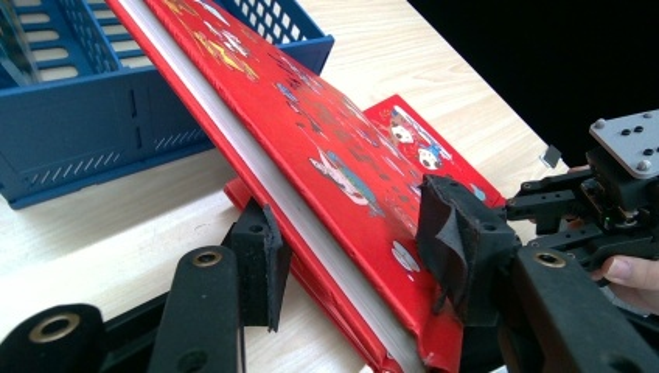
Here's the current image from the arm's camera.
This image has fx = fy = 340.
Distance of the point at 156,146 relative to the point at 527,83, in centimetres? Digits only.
99.4

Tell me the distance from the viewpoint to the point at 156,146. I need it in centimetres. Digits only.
26.7

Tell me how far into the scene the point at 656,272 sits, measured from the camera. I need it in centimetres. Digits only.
22.3

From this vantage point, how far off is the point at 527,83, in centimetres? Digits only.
93.4

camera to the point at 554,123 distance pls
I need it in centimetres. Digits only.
90.7

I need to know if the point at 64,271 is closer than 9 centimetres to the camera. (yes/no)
no

